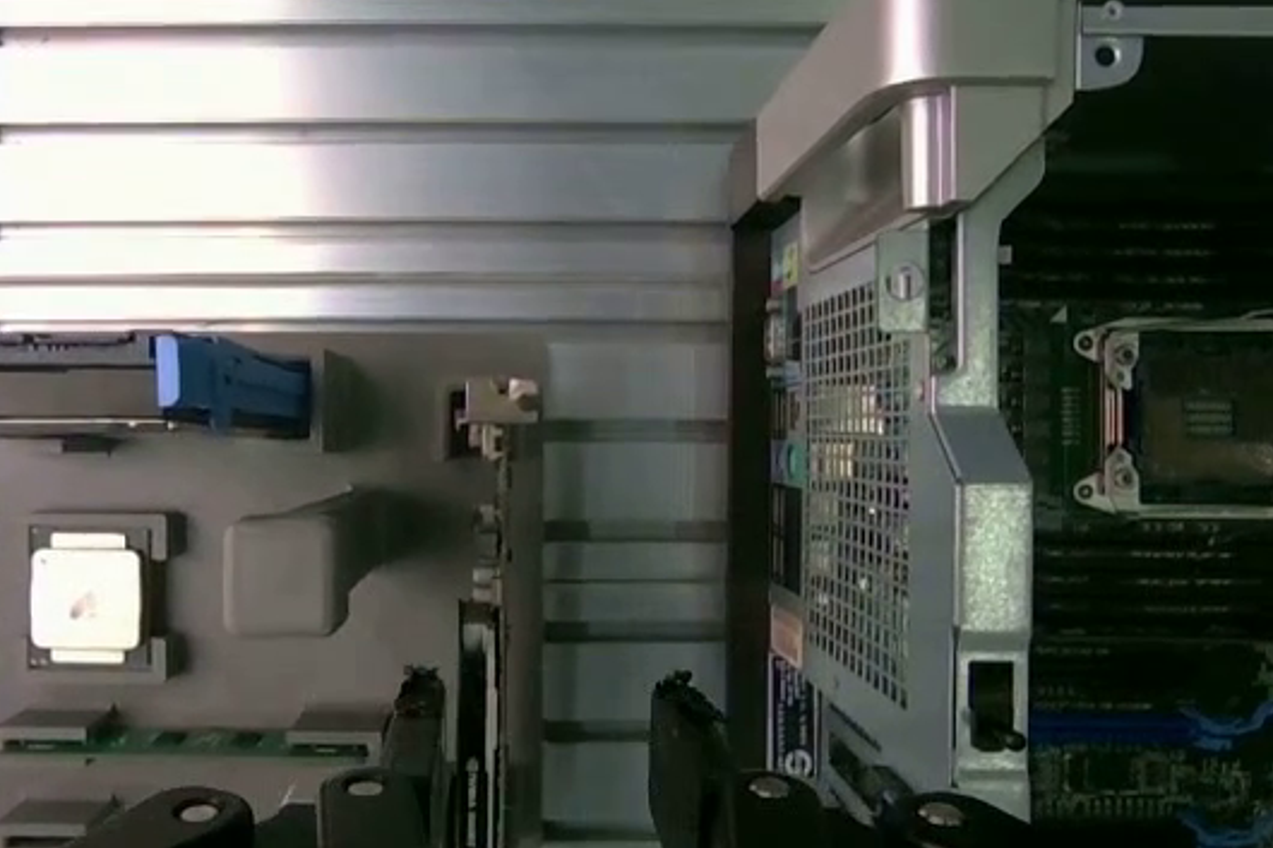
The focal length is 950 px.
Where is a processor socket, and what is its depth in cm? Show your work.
Position in the image: (1190, 387)
Edge pixels: (1175, 320), (1175, 517)
Size in pixels = 517 − 320 = 197 px
Real size ≈ 7.4 cm
Distance from the camera = focal length × real size / size in pixels = 950 × 7.4 / 197 = 35.7 cm
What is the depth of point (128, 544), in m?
0.361
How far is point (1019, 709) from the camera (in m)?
0.207
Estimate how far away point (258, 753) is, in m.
0.348
